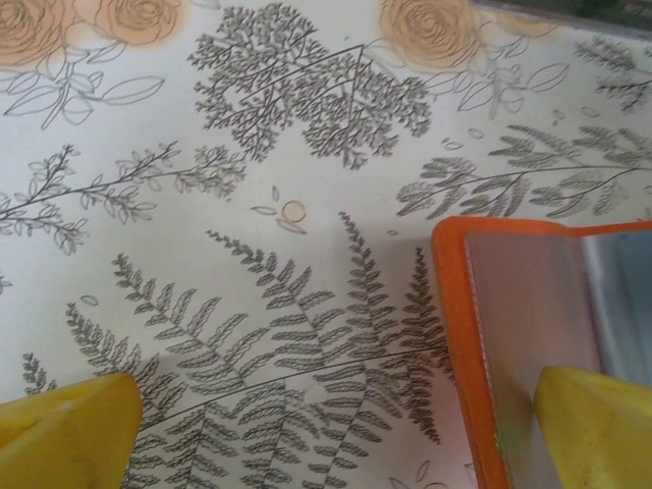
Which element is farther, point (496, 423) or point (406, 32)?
point (406, 32)

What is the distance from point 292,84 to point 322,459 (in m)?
0.12

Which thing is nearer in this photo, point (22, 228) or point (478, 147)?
point (22, 228)

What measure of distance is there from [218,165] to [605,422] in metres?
0.12

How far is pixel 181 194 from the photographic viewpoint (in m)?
0.13

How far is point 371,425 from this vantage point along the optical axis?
4.81 inches

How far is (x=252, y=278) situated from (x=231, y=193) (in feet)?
0.10

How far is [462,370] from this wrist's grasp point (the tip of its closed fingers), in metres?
0.03

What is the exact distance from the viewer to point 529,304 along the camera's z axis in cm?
10.4

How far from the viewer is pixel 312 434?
0.393ft

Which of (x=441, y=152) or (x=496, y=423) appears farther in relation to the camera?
(x=441, y=152)

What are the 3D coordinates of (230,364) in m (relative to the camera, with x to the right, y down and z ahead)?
(-0.030, 0.036, 0.121)

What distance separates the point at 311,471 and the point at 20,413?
7.8 cm

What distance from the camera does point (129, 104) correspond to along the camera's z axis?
5.19 inches

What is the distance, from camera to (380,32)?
0.15 m

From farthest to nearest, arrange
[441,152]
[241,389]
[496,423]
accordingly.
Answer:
[441,152]
[241,389]
[496,423]

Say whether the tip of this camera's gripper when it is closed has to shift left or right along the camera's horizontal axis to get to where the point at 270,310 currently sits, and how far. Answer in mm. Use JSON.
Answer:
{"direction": "left", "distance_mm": 20}

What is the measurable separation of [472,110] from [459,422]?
0.11m

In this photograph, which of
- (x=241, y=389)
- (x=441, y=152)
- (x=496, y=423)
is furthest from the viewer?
(x=441, y=152)

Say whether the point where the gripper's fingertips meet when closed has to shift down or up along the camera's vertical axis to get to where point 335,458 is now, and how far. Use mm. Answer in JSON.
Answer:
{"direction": "down", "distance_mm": 30}

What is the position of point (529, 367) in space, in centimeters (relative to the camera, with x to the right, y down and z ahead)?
(5.0, 3.1, 9.9)

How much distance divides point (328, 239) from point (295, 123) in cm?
4.2

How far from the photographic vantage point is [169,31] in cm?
13.8

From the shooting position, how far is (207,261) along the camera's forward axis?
4.94 inches

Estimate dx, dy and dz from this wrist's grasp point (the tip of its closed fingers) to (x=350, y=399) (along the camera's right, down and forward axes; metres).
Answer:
(0.005, 0.014, 0.029)

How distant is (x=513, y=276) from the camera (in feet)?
0.33

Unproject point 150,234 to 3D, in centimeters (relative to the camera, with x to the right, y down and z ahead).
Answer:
(-5.7, -0.3, 12.5)
